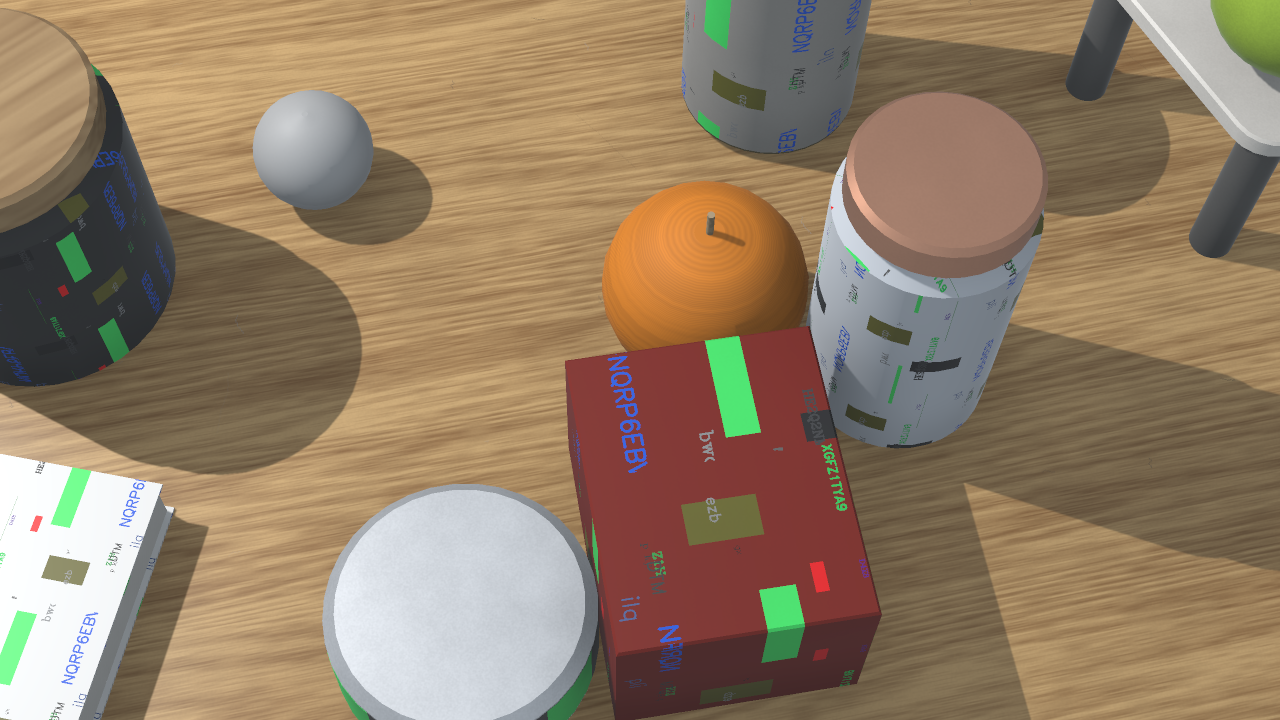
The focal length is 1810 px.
I'd like to know the distance between the jar at pixel (923, 264) and the ball at pixel (313, 149). Report lengths in inches. Round it. Answer in JSON.
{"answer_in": 9}

The jar at pixel (923, 264): more than 30 inches from the lens or not? Answer in JSON.
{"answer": false}

Work out how far the point at (738, 435) is from the camera's viewpoint. Report lengths in inches. Round it. Answer in JSON.
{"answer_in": 22}

How far is the can at pixel (462, 610) from where the picture was taken? Report lengths in inches. Round it. Answer in JSON.
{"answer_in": 22}

How far away does the ball at pixel (313, 149) sit from the point where this was shot? Report lengths in inches. Round it. Answer in JSON.
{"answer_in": 25}

